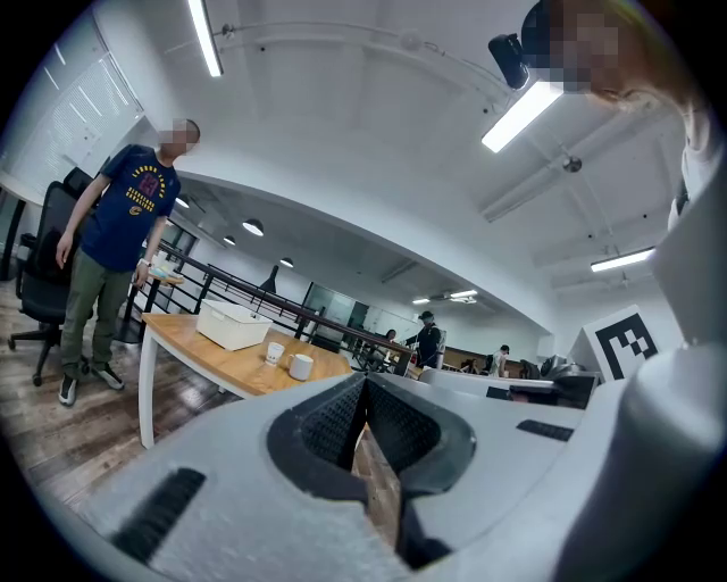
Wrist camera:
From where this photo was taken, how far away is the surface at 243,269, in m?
about 5.66 metres

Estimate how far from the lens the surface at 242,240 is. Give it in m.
about 5.47 metres

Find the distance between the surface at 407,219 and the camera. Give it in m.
about 2.08 metres

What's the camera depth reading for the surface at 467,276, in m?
about 2.11 metres

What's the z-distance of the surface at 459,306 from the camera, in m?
about 5.67 metres

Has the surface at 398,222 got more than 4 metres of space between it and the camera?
no

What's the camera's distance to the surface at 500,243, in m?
about 2.36 metres

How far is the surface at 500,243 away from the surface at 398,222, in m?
about 1.89 metres

